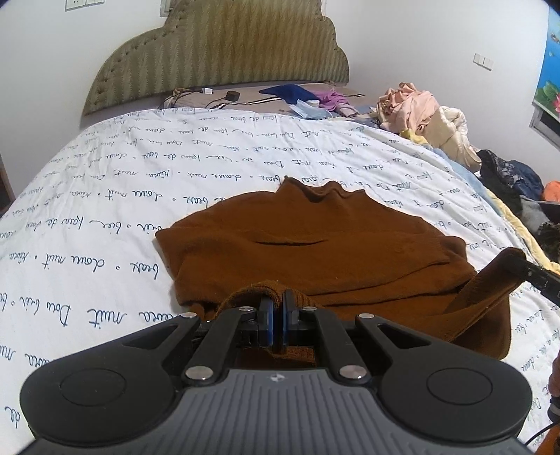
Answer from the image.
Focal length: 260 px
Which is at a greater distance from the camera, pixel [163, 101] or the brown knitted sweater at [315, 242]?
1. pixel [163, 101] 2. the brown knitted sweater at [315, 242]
1
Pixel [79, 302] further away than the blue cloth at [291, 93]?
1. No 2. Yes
1
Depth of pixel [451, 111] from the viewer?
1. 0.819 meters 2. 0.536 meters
1
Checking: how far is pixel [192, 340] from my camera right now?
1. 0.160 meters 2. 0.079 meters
2
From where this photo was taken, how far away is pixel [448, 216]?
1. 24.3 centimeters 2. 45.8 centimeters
2
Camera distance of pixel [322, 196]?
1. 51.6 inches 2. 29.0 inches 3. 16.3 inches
3
